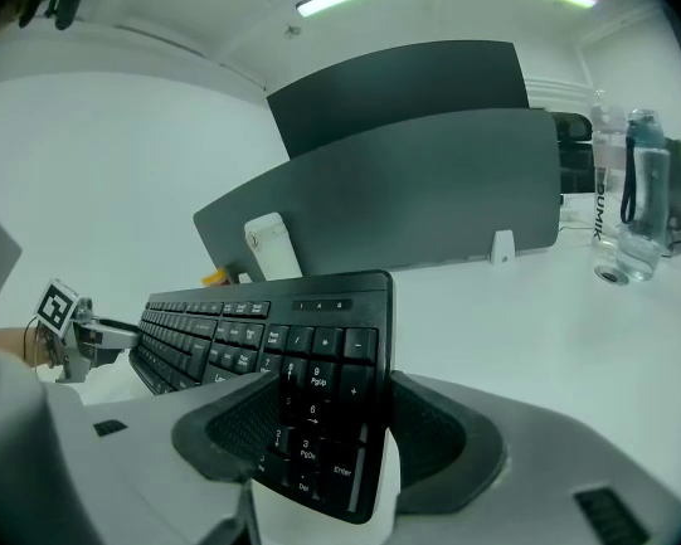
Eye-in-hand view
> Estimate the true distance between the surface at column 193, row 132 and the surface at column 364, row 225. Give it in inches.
74.8 inches
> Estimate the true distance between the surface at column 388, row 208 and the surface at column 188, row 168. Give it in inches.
65.2 inches
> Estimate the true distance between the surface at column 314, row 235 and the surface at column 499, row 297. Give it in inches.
13.5 inches
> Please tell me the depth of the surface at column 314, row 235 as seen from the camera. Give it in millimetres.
391 millimetres
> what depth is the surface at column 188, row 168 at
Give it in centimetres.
113.6 centimetres
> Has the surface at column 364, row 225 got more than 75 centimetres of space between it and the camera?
no
